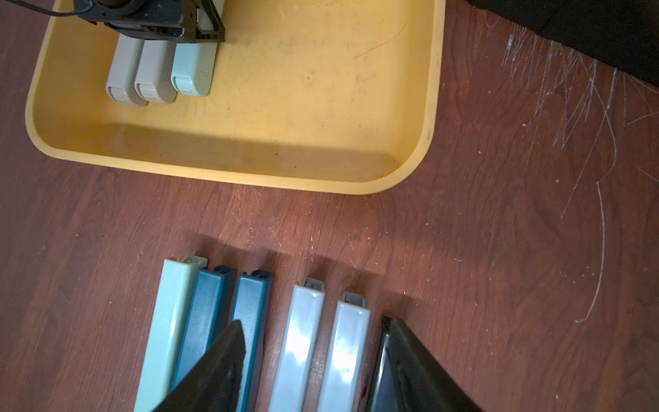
Prompt: Along the approach direction, how far is the teal bar near column 177, row 278 past the fingertips? Answer in inches.
Response: Something like 3.7 inches.

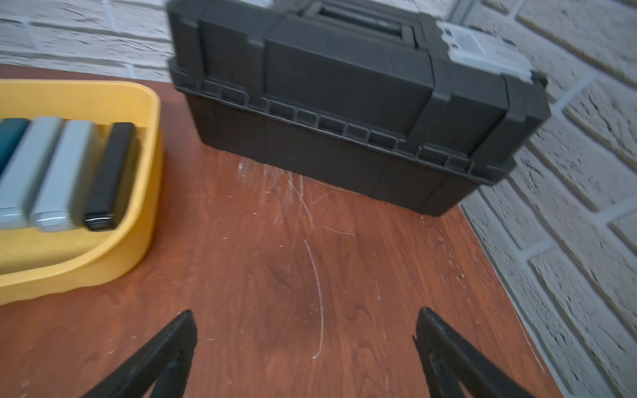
Prompt: Along the approach direction, how far is the slim grey plastic bar near column 58, row 208 past the fingertips? Answer in inches.
Response: Something like 5.2 inches.

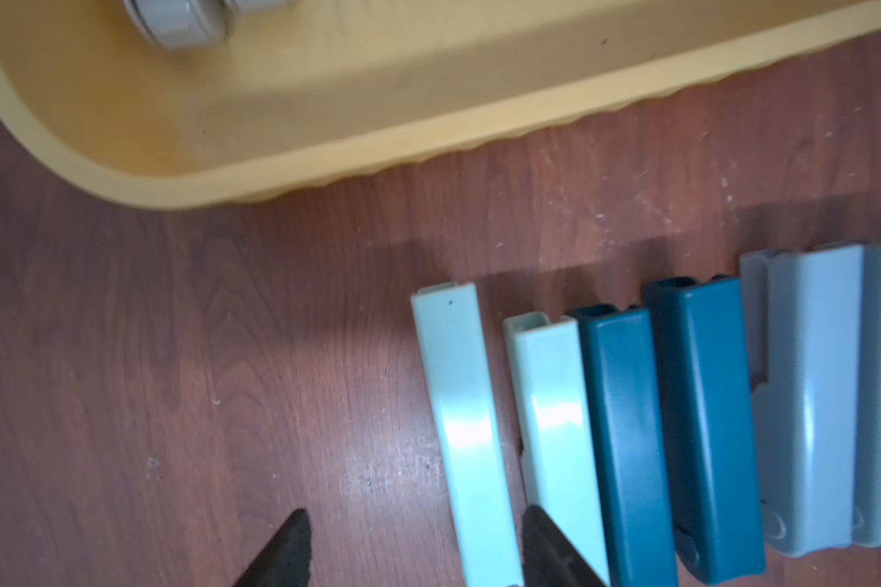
Prompt: Along the approach direction, how far is the mint green bar near column 447, row 320 past the fingertips? Answer in inches.
Response: Something like 2.8 inches.

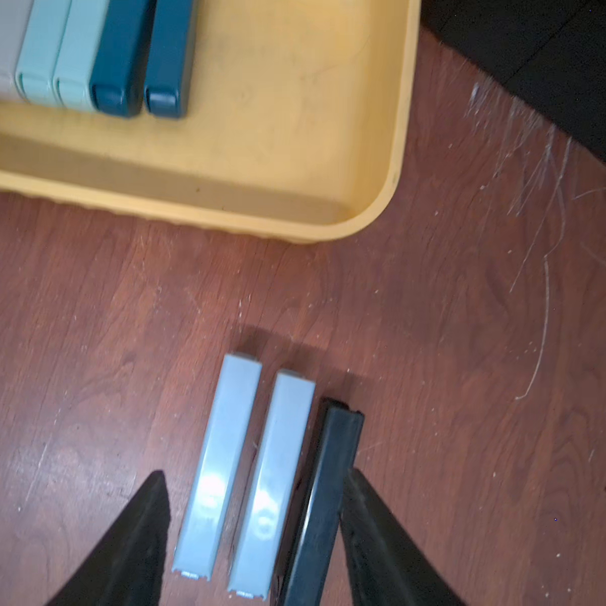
Prompt: Along the approach direction, how far is the slim grey rectangular plastic bar near column 195, row 554 past the fingertips? Answer in inches.
Response: Something like 2.5 inches.

